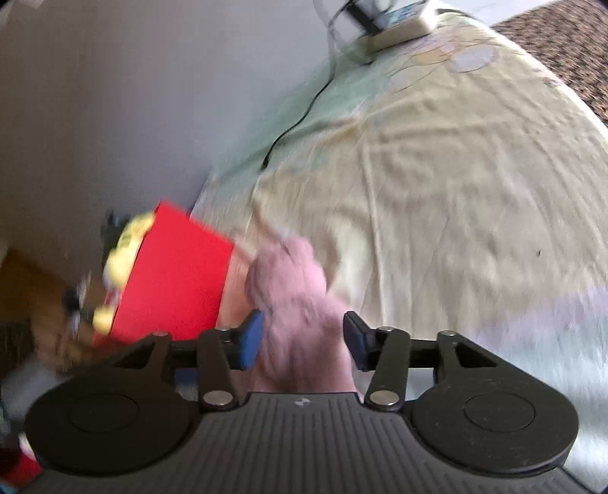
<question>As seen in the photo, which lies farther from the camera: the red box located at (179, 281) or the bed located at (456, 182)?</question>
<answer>The red box is more distant.</answer>
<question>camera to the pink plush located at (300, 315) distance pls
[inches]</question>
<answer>Around 6.1 inches.</answer>
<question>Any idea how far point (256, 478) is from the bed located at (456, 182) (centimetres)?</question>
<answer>My estimate is 21.4 centimetres.</answer>
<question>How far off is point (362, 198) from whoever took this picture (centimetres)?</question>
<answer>Point (362, 198) sits about 26.1 centimetres away.</answer>
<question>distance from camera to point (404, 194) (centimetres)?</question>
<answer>Looks like 22.3 centimetres.</answer>
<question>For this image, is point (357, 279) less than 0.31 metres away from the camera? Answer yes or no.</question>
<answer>Yes.</answer>
